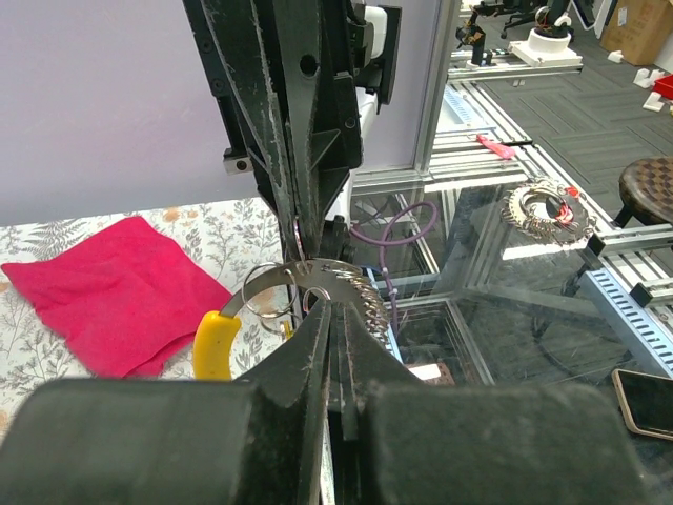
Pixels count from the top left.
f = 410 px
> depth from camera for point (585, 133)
2641 millimetres
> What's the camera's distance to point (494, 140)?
934 millimetres
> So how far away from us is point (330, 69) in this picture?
196 millimetres
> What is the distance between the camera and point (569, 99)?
2990 millimetres
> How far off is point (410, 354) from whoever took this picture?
546 millimetres
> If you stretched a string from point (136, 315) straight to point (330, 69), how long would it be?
476 millimetres
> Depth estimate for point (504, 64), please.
1204 millimetres
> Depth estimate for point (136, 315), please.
549 millimetres
